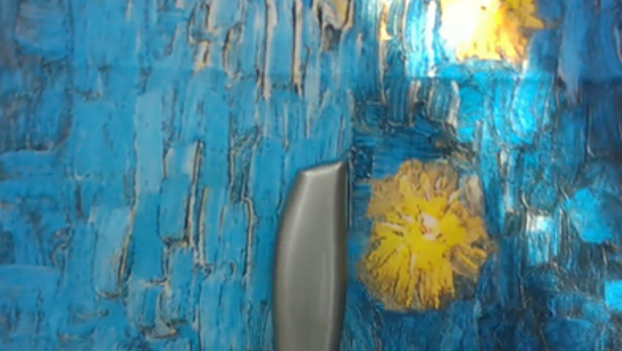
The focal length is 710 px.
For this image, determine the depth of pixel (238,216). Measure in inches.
12.7 inches
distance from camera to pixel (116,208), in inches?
12.7 inches
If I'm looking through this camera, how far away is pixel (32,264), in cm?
32.3 centimetres
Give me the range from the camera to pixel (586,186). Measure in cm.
32.1 centimetres
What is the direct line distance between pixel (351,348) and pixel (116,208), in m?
0.124 metres
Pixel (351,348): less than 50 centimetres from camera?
yes
